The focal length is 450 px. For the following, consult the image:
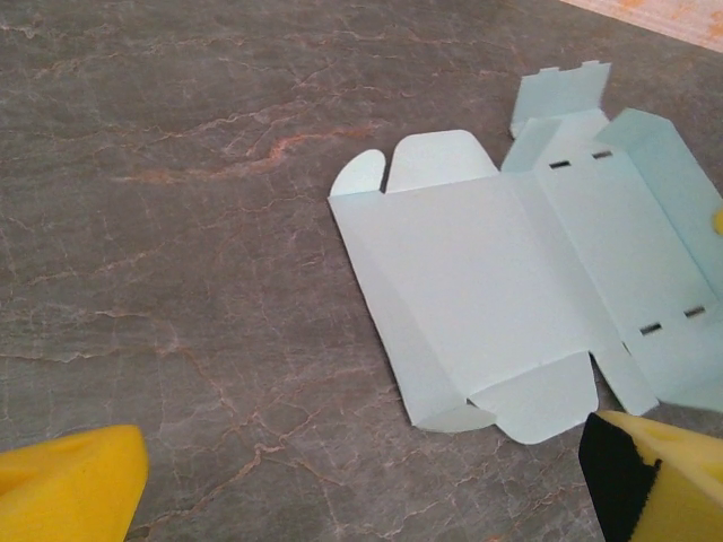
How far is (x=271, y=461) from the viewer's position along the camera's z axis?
0.214m

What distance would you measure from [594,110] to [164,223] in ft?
1.249

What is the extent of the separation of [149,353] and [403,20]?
0.346 meters

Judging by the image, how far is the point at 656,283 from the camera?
346 mm

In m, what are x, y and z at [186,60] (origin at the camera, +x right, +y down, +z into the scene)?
(-0.114, -0.143, 0.298)

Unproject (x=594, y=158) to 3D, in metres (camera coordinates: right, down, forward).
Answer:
(0.207, -0.099, 0.383)

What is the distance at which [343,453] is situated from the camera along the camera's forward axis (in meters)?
0.226

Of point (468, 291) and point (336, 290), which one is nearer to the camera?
point (336, 290)

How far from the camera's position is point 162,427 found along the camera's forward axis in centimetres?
20.5

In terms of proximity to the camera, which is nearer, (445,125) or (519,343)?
(519,343)

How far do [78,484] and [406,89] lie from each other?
34.5 centimetres

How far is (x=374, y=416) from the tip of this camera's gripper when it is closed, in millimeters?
151

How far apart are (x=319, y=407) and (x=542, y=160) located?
276 mm

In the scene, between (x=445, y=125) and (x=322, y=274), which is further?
(x=445, y=125)

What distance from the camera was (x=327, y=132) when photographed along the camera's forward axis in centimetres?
31.0

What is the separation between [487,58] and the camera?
1.335ft

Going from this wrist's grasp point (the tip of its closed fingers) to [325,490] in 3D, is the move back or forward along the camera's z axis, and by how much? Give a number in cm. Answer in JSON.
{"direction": "forward", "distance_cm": 12.2}

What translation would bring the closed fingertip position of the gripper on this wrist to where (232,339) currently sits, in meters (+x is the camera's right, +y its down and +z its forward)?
(-0.066, 0.000, 0.138)

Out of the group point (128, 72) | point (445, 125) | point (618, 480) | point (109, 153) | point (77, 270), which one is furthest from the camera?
point (445, 125)

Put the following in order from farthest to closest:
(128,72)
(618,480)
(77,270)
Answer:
1. (128,72)
2. (77,270)
3. (618,480)

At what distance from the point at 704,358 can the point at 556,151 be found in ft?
0.642

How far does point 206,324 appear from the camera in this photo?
23.1 centimetres

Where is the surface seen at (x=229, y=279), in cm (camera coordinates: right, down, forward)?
(-6.9, 0.4, 24.5)

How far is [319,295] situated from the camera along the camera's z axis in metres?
0.257

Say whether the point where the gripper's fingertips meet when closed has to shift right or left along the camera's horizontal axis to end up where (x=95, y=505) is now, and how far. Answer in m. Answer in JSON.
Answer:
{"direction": "left", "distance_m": 0.047}

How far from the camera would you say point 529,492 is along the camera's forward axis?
247mm

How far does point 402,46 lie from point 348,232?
196mm
